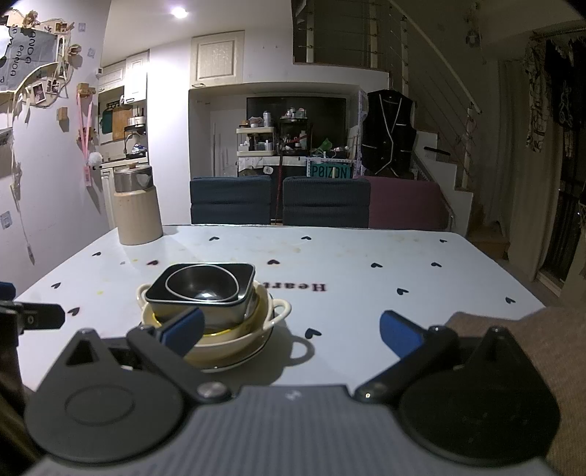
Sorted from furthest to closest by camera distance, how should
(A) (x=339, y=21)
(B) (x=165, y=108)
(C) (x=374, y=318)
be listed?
(B) (x=165, y=108)
(A) (x=339, y=21)
(C) (x=374, y=318)

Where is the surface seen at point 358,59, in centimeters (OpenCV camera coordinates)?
(51.7, -158.3, 183.2)

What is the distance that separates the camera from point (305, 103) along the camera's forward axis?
2.335m

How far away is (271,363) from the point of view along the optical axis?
345 millimetres

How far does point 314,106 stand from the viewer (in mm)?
2345

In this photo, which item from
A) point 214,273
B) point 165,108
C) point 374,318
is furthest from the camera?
point 165,108

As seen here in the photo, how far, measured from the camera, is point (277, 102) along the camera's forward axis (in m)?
2.352

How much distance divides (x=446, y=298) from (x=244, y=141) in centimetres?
227.7

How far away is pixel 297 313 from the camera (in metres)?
0.452

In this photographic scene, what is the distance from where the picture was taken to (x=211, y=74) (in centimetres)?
188.2

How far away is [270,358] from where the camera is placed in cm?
35.5

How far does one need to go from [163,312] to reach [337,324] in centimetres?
26.2

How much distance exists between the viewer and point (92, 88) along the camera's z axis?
88.5 cm

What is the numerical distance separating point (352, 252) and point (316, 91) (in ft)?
6.867

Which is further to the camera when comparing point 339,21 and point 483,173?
point 483,173

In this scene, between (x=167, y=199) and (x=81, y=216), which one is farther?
(x=167, y=199)

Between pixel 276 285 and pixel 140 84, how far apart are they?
8.609 ft

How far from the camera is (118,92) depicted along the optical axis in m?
2.202

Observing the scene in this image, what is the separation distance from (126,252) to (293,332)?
0.548m

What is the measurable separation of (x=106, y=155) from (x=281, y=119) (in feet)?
7.277

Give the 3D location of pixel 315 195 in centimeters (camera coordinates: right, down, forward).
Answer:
(8.1, -23.3, 116.0)

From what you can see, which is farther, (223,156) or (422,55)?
(223,156)

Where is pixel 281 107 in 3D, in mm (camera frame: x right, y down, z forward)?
(-148, -1354, 2348)
